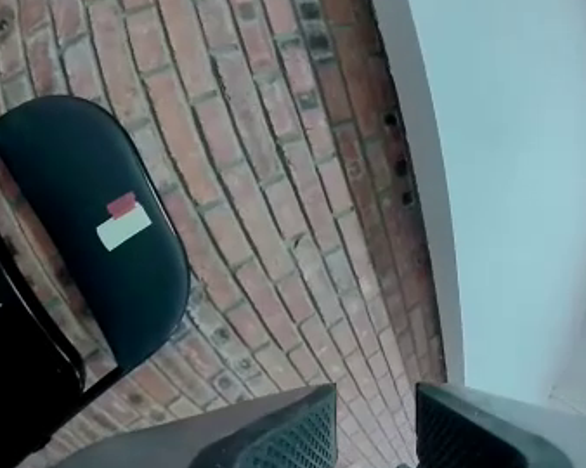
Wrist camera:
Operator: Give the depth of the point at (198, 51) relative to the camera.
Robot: Somewhere near 15.6 in.
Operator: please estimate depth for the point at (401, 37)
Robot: It's roughly 14.8 in from the lens.
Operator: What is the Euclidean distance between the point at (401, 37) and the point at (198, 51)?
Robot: Best guess: 13.3 in.
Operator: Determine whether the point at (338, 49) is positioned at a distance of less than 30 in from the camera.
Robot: yes
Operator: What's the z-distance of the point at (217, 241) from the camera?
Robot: Maybe 18.9 in.
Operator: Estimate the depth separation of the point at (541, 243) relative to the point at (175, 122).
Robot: 7.9 in farther.
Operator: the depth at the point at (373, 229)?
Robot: Roughly 22.5 in.
